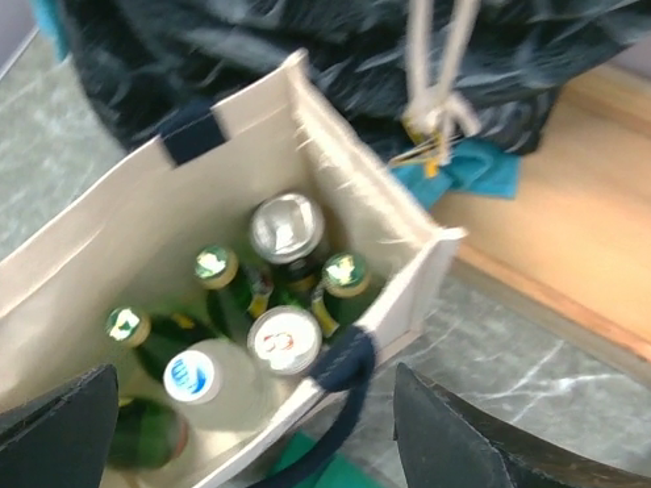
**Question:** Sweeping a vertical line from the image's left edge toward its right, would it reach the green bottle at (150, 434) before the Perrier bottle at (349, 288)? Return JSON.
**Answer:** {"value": "yes"}

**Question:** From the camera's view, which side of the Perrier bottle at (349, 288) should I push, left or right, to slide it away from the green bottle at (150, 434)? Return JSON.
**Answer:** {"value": "left"}

